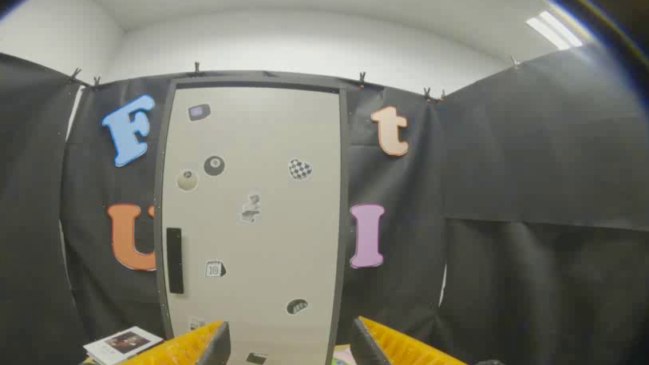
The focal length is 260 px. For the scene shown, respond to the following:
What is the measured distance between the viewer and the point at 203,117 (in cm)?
49.2

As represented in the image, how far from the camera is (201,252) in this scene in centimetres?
44.9

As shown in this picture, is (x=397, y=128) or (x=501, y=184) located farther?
(x=397, y=128)

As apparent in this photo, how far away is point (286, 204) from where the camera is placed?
1.665 feet

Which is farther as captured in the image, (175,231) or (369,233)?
(369,233)

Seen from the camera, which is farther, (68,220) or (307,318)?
(68,220)

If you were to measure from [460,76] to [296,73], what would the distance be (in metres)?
1.170

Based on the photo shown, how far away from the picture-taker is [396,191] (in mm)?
1218

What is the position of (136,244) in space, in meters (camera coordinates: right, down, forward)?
(-0.745, 0.256, 0.822)

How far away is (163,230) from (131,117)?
0.899 meters

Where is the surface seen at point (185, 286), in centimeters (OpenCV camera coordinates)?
(-27.6, 23.2, 43.0)

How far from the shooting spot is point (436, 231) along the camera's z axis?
123.5 centimetres

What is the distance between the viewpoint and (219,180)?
18.85 inches

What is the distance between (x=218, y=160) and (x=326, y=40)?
137.7cm

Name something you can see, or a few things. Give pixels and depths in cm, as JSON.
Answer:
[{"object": "shoe cabinet", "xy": [252, 236], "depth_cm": 48.2}, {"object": "dark vertical handle", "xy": [175, 259], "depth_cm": 42.5}]

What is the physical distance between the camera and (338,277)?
51.9cm

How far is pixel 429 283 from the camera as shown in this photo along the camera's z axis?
46.72 inches

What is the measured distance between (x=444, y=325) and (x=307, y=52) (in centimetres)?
185.2
